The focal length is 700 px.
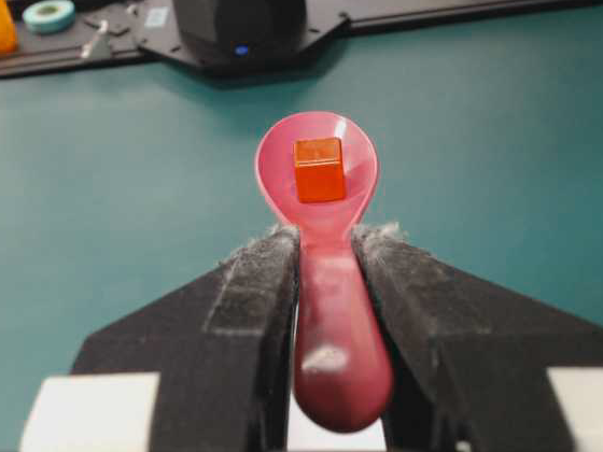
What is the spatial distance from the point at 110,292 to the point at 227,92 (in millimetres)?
237

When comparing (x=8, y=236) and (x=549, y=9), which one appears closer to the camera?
(x=8, y=236)

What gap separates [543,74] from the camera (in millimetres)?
597

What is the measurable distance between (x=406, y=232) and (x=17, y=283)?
25.6cm

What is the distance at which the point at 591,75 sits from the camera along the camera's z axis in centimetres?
59.0

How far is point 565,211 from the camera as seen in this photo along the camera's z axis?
47.0 cm

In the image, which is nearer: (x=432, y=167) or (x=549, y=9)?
(x=432, y=167)

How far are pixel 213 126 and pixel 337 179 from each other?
0.402m

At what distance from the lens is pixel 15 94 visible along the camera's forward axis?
629mm

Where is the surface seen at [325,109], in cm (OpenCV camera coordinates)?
(2.0, -9.7, 57.9)

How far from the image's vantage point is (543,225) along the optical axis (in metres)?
0.462

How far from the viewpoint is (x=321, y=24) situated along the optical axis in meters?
0.636

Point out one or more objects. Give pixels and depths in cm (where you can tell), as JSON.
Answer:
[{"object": "teal tape roll", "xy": [51, 15], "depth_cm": 72.6}, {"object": "block", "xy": [320, 167], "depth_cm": 18.2}, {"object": "handle", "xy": [326, 278]}]

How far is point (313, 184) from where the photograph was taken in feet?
0.599

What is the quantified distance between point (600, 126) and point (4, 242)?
1.462 feet

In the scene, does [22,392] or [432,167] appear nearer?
[22,392]

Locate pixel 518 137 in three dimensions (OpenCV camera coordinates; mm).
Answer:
(165, -68, 534)

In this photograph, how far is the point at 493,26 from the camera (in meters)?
0.666
